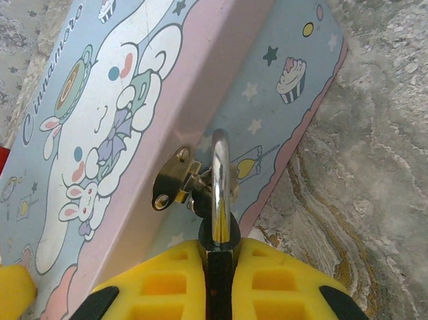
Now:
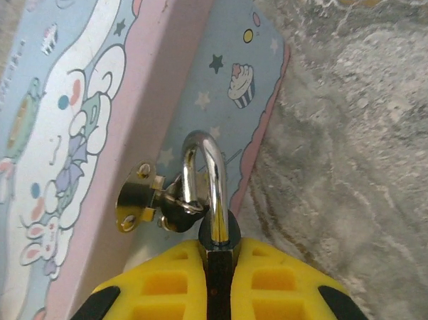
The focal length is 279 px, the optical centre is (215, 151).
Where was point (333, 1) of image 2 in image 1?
out of view
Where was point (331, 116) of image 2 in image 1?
[376, 81]
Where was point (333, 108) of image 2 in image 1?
[378, 74]
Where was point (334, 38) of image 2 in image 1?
[386, 4]
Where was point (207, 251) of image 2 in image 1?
on the gripper
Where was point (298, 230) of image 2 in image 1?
[331, 192]
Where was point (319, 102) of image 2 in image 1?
[364, 68]
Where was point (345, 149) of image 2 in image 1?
[388, 113]
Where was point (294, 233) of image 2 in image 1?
[327, 194]
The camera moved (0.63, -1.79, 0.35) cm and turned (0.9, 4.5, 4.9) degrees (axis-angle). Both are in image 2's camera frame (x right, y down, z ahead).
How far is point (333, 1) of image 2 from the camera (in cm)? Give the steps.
Same point in image 1: out of view, so can't triangulate
Depth ≈ 12.7 cm
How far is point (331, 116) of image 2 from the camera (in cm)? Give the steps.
Same point in image 1: (376, 81)
Lens distortion: small
With the camera's turn undone = (376, 81) rotated by (-0.9, -4.5, -4.9) degrees = (341, 76)
Shift in y = 76 − 116 = -40 px
Pixels from centre = 76 − 151 = -75 px
Depth = (focal length × move down − pixels from centre × move ahead) ÷ shift = (279 × (-1.79) − (-75) × 0.35) ÷ (-40) = (-499.41 − (-26.25)) ÷ (-40) = -473.16 ÷ (-40) = 11.8 cm
